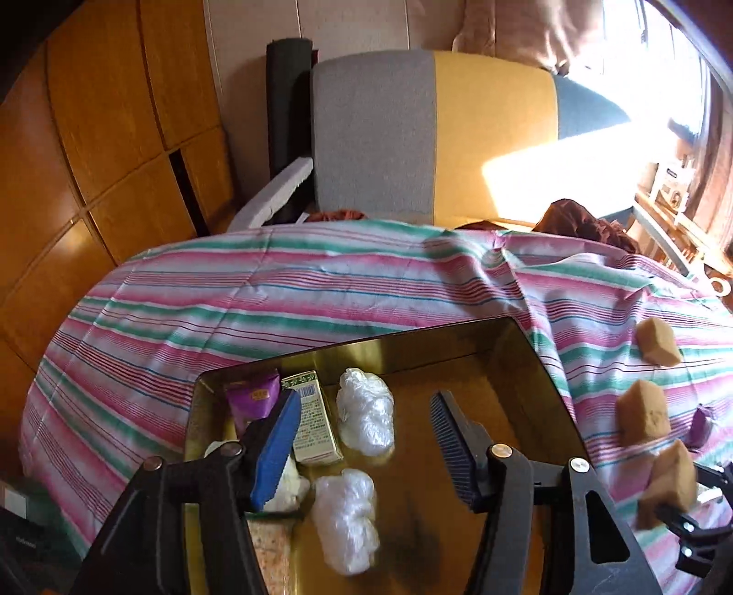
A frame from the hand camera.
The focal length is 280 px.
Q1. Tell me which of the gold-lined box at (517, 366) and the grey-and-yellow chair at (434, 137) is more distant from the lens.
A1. grey-and-yellow chair

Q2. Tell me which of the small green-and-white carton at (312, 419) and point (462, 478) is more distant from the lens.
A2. small green-and-white carton at (312, 419)

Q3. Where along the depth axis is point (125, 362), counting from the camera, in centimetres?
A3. 28.3

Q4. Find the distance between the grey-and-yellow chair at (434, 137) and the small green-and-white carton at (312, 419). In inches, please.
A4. 31.2

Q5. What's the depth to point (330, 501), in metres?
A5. 0.150

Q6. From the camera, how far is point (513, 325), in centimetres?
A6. 21.0

